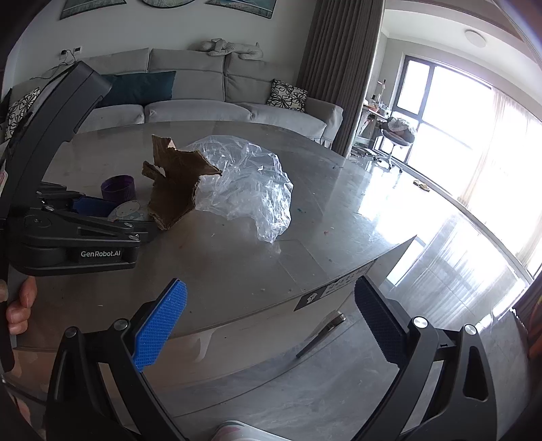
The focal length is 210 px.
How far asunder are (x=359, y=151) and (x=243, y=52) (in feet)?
7.18

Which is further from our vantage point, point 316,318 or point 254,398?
point 254,398

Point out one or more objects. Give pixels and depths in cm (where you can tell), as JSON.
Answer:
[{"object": "grey sofa", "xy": [203, 98]}, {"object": "bright window", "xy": [440, 102]}, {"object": "teal cushion", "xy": [142, 87], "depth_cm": 105.8}, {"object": "flower-patterned cushion", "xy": [287, 96], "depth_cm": 174.6}, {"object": "table", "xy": [236, 258], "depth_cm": 17.4}]

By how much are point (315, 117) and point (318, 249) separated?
1770mm

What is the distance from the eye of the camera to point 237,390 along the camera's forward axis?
1.202 ft

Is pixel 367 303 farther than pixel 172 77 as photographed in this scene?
No

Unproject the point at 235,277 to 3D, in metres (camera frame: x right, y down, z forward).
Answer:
(-0.027, 0.042, 0.157)

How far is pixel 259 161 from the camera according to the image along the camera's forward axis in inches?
7.70

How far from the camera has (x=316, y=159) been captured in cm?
47.6

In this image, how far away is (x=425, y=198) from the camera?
6.640 feet

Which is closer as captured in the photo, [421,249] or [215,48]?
[421,249]

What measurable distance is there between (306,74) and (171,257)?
2.65 m

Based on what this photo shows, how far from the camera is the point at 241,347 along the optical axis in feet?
0.59

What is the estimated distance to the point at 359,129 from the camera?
290.5 cm

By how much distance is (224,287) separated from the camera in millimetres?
147

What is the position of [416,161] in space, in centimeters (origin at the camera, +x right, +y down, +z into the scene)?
(257.2, -108.6, 287.3)

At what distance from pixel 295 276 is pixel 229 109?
136.1cm

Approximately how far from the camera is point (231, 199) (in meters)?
0.18
